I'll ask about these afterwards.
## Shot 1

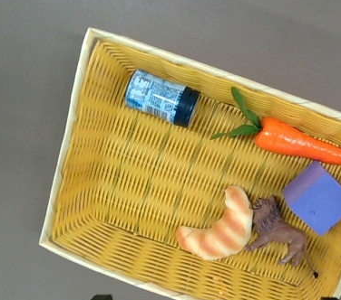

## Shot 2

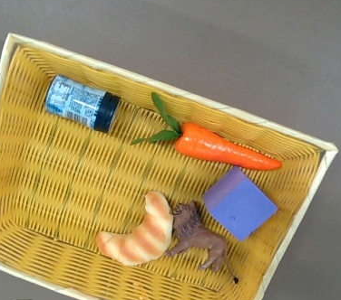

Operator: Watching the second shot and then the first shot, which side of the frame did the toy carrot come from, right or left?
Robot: Left
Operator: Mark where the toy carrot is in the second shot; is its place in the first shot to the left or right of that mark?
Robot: Right
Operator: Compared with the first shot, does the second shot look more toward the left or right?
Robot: Right
